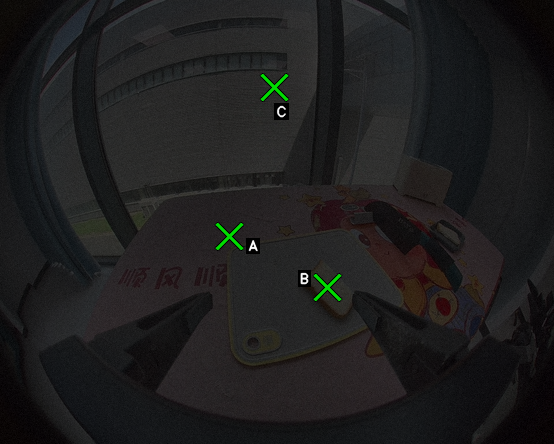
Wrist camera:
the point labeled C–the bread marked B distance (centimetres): 85.5
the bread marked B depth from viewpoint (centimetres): 19.5
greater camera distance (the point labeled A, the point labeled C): point labeled C
